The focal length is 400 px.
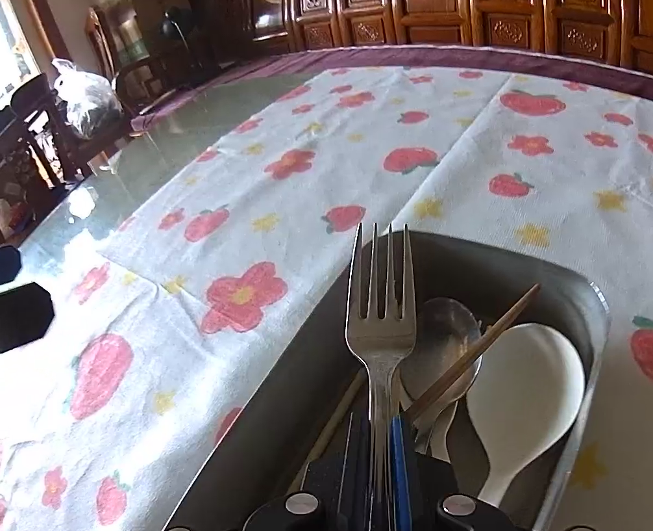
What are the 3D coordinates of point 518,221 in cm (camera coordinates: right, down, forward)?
(13.7, -3.6, 26.6)

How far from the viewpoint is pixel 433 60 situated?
0.95 meters

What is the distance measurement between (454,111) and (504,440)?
0.38 meters

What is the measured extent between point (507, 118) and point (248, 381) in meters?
0.37

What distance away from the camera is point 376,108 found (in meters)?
0.48

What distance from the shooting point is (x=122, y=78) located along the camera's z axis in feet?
4.54

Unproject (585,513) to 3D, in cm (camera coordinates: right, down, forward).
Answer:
(11.2, 10.6, 12.2)

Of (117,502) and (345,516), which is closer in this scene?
(345,516)

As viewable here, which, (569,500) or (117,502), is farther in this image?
(117,502)

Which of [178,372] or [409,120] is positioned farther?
[409,120]

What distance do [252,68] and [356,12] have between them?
0.44 m

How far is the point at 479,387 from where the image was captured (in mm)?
168

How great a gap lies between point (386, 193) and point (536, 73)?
2.412 ft

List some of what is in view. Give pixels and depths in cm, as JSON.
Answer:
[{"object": "metal spoon", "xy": [444, 332], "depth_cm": 17.9}, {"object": "bag", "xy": [84, 91], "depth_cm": 150.9}, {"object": "metal fork", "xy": [382, 332], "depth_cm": 15.1}, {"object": "steel tray", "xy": [596, 312], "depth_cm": 14.1}, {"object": "white ceramic spoon", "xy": [531, 384], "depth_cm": 15.5}]

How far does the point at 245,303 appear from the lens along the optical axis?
0.920 feet

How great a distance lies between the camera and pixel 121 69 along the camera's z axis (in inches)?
54.41

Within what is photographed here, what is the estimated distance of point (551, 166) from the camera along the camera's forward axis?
1.004 ft

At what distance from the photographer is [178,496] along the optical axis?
0.19 metres
